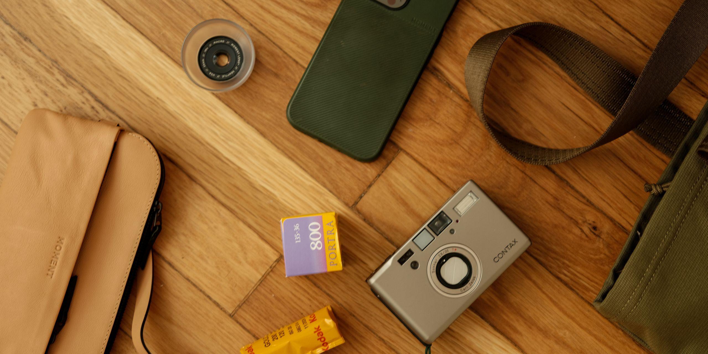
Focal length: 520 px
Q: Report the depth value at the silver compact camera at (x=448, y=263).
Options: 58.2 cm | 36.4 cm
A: 36.4 cm
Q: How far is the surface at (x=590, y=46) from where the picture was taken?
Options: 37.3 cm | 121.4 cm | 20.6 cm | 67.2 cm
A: 37.3 cm
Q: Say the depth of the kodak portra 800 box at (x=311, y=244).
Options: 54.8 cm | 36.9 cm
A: 36.9 cm
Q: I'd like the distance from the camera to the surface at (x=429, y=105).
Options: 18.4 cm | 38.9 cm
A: 38.9 cm
